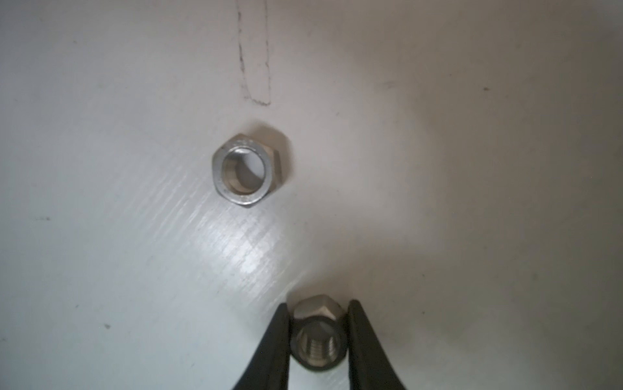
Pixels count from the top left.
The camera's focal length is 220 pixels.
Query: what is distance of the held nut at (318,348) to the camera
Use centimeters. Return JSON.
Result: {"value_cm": 9.0}
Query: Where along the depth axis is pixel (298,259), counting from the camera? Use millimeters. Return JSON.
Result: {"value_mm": 95}
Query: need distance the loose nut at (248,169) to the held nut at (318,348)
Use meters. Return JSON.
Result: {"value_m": 0.074}
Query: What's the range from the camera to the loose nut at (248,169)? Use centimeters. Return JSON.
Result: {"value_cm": 9.0}
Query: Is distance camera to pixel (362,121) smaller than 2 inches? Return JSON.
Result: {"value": false}
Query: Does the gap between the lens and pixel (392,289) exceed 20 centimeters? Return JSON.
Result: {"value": false}
